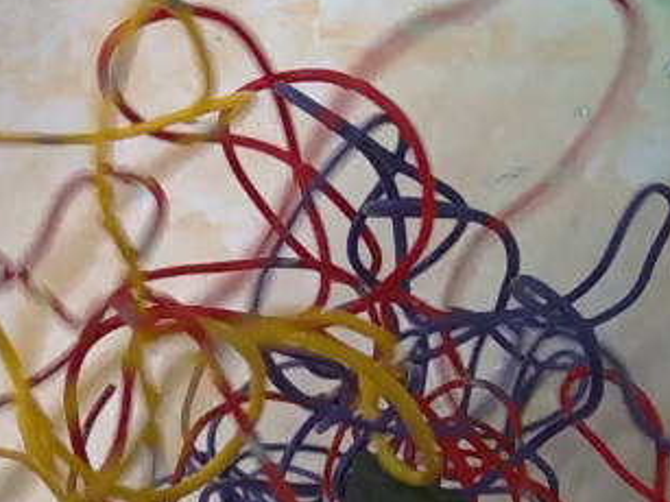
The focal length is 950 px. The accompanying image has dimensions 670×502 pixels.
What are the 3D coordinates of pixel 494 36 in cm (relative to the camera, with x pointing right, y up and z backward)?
(3.7, 5.2, -24.9)

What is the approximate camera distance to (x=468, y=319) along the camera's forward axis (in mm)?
229

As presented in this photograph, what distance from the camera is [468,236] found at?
0.240 m

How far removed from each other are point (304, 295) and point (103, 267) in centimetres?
8.3

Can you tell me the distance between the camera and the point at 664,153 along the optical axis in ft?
0.721

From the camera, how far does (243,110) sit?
0.285 metres

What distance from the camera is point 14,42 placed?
36.6 cm

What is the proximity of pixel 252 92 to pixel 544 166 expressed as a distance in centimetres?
9.0

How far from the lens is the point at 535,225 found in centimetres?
23.2

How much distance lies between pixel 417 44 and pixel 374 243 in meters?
0.055

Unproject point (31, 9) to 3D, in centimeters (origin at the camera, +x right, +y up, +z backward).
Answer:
(-11.9, 9.5, -36.4)

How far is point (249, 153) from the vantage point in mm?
284

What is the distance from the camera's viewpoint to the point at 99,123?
326 millimetres

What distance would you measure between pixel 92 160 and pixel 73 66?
4.3 centimetres

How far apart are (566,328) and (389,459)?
9.4 cm

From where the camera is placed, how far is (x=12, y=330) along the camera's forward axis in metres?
0.328

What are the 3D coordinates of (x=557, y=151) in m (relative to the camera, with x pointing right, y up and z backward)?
(0.050, 0.022, -0.233)

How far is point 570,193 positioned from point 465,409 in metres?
0.054
